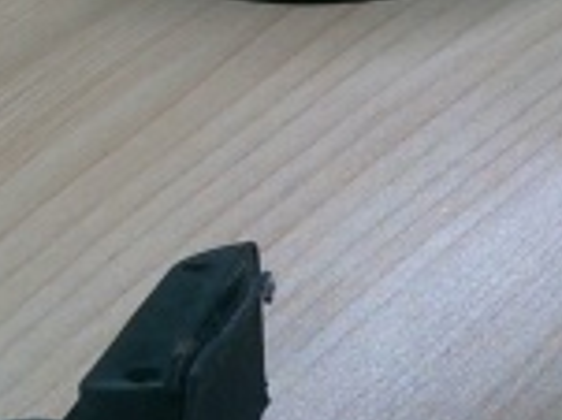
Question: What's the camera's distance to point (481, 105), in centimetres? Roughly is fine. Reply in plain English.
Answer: From the viewpoint of this photo, point (481, 105) is 16 centimetres away.

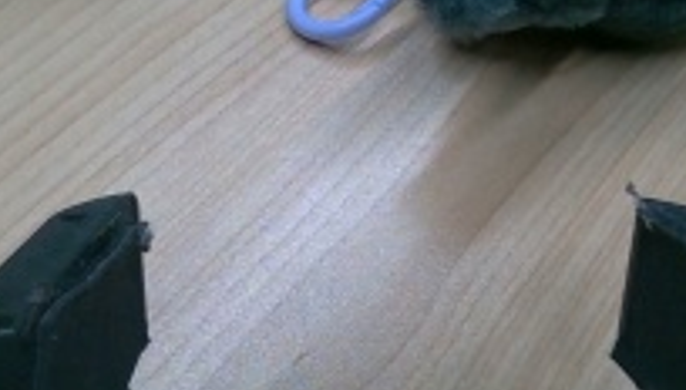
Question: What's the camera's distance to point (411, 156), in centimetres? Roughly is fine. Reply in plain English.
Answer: From the viewpoint of this photo, point (411, 156) is 15 centimetres away.

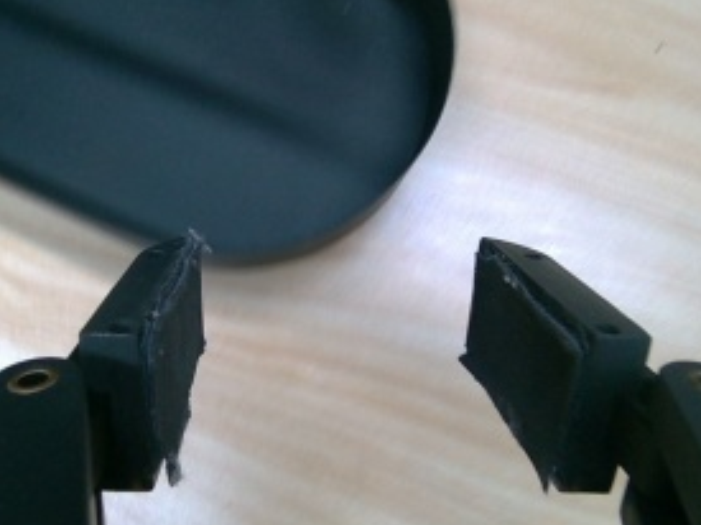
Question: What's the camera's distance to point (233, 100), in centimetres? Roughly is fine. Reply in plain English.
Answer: From the viewpoint of this photo, point (233, 100) is 20 centimetres away.

